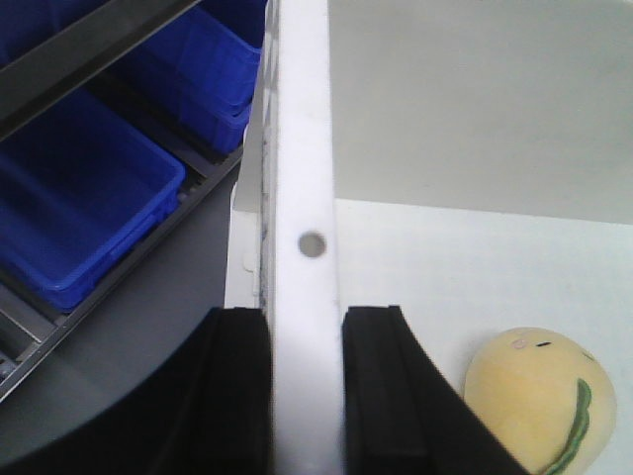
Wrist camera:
The 3D distance between the point at (395, 251) and the plush ball at (539, 402) comes to 5.6 inches.
Looking through the camera, the plush ball at (539, 402) is about 9.8 inches away.
Along the camera's viewing axis, the point at (514, 59) is 9.3 inches out.
Seen from the camera, the point at (307, 457) lies at a depth of 3.3 inches.
The point at (308, 364) sits 3.5 inches from the camera.
